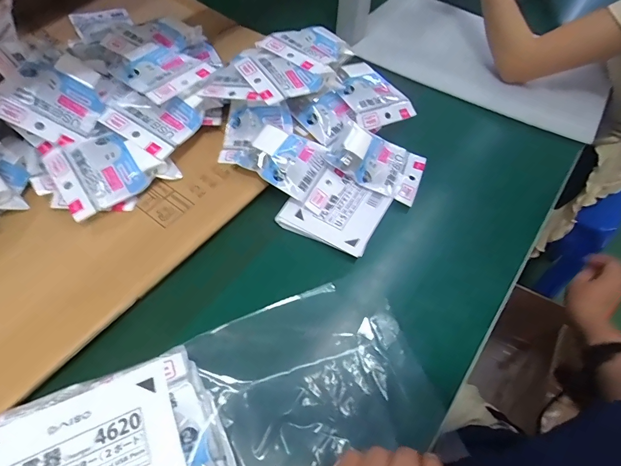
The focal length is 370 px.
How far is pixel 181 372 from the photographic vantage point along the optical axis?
0.304m

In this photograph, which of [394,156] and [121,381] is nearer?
[121,381]

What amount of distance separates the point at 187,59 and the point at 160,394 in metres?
0.427

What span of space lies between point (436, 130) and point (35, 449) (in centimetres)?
55.3

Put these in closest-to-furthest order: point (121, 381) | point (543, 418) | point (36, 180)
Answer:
point (121, 381) → point (36, 180) → point (543, 418)

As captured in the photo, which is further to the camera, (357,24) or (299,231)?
(357,24)

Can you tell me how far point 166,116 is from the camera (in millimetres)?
491

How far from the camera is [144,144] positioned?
46.5 cm

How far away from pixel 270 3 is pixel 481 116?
56.9 centimetres

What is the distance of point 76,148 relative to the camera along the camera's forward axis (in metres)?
0.450

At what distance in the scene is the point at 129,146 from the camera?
18.11 inches

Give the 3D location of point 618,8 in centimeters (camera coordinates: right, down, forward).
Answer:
(39.2, -28.6, 47.6)

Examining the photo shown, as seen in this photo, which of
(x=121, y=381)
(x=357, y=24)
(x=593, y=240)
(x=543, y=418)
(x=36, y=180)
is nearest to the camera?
(x=121, y=381)

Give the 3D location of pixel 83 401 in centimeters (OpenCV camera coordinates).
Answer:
(-17.6, 13.1, 29.1)

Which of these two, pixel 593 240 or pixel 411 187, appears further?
pixel 593 240

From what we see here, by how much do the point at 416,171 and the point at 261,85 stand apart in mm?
238

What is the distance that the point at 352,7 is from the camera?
26.07 inches

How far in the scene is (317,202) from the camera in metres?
0.472

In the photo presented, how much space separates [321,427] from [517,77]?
689mm

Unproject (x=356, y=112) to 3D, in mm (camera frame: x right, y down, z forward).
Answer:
(66, -171, 530)

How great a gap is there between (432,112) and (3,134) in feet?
1.931

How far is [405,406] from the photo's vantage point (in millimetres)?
351

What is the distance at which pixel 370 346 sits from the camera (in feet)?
1.236
